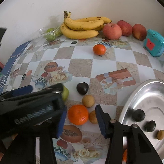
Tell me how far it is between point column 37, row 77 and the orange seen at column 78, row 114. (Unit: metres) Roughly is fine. About 0.19 metres.
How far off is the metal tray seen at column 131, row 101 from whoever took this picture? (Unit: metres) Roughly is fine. About 0.12 metres.
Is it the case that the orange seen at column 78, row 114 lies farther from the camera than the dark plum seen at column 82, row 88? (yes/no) No.
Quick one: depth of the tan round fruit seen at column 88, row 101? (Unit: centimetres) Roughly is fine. About 15 centimetres.
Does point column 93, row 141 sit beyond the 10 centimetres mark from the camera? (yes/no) Yes.
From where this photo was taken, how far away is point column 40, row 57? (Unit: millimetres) About 275 millimetres.
